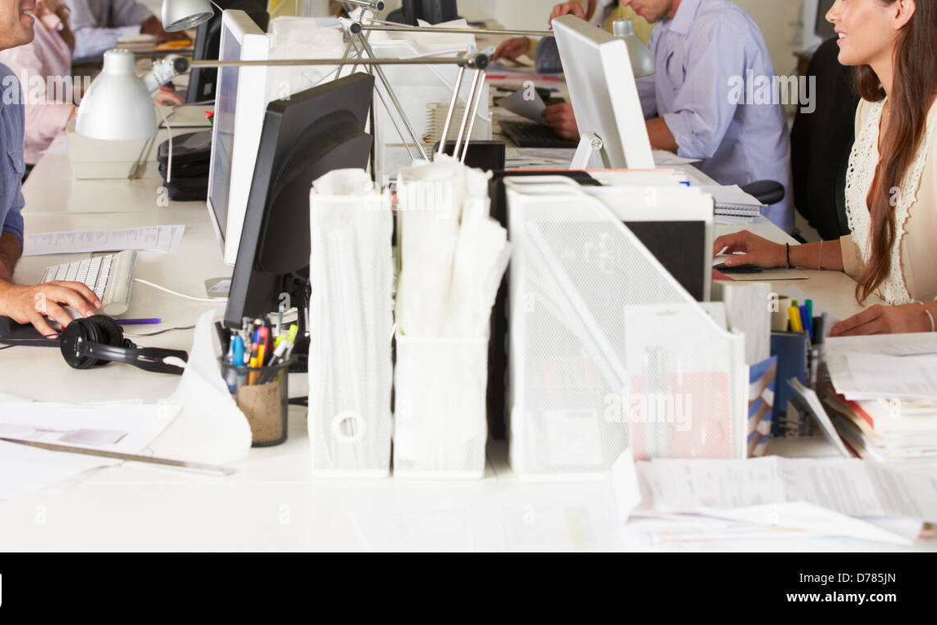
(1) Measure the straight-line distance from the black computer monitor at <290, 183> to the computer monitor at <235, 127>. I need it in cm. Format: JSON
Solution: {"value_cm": 31.8}
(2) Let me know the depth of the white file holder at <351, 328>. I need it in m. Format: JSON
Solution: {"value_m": 1.713}
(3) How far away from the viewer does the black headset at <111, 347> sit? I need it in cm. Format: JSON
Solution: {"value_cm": 203.4}
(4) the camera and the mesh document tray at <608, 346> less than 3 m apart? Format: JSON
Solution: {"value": true}
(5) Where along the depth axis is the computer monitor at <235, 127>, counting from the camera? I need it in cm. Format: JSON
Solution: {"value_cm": 216.7}
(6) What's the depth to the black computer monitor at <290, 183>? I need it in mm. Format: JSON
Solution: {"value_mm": 1875}
